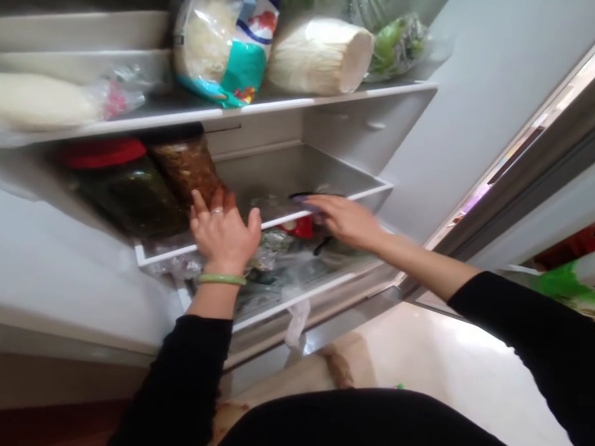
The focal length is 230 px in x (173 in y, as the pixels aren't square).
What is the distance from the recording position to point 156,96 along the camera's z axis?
0.276 meters

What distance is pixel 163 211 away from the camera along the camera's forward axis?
0.316 metres

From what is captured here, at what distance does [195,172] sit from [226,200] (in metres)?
0.072

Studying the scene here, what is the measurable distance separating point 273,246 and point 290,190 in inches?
10.60

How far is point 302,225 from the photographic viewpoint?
1.806 feet

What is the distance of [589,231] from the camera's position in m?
0.301

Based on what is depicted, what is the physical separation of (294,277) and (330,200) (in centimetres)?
26.9

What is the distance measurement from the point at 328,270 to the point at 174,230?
358 mm

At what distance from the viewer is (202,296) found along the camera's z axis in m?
0.310

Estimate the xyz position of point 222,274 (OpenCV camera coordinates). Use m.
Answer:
(-0.105, 0.096, 0.322)

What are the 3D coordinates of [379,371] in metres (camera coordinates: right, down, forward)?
(0.434, 1.040, 1.199)

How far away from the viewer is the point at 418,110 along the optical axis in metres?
0.372

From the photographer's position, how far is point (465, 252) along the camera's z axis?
432 millimetres

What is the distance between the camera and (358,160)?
53.4cm

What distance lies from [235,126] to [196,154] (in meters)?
0.285

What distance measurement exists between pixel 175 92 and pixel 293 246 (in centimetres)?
44.5

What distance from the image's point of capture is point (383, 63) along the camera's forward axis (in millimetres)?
302

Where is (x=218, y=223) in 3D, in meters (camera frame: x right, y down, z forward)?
(-0.114, 0.001, 0.333)
